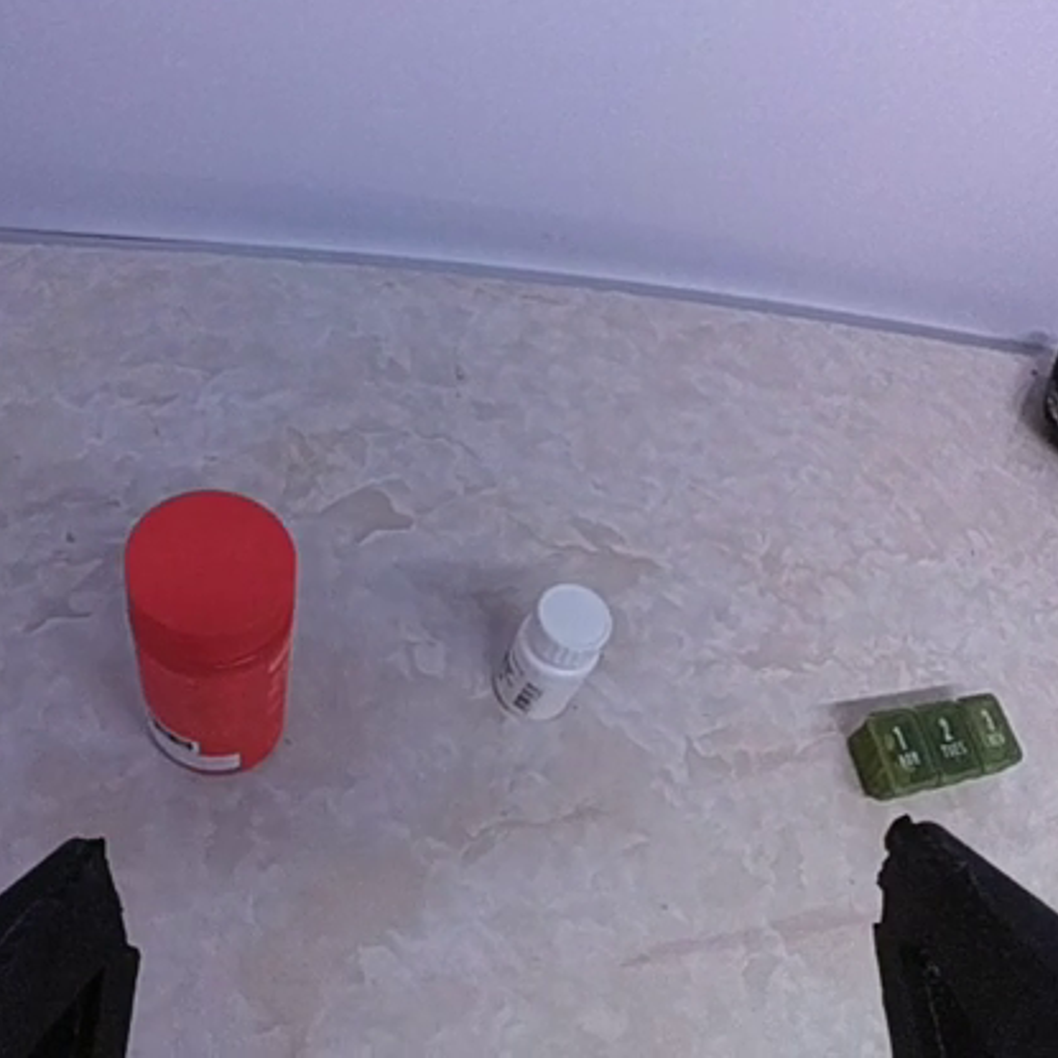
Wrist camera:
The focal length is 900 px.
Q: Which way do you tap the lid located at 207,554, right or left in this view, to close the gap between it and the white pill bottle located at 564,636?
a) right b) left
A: a
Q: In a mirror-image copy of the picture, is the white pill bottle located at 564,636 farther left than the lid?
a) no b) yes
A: b
